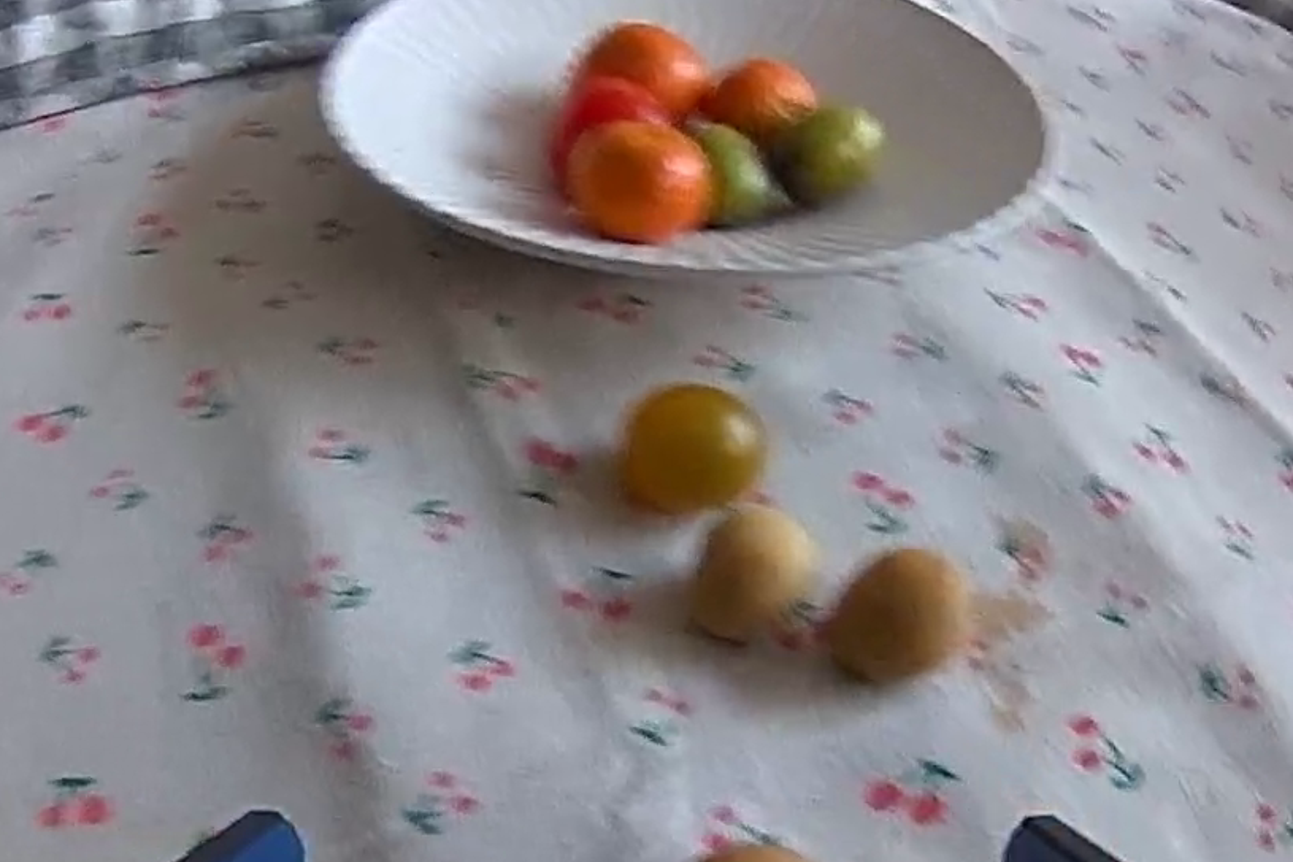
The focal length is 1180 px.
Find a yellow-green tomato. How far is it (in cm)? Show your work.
Location: (690, 448)
Edge pixels: (616, 471), (759, 425)
Size in the image = sqrt((759 - 616)^2 + (471 - 425)^2) = 150 px
True size ≈ 3.3 cm
Depth = focal length * true size / size in the image = 1180 * 3.3 / 150 = 26.0 cm
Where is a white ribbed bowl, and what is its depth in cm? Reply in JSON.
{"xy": [416, 119], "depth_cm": 32.9}
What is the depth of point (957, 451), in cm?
28.8
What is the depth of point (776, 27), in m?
0.390
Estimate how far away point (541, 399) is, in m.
0.287
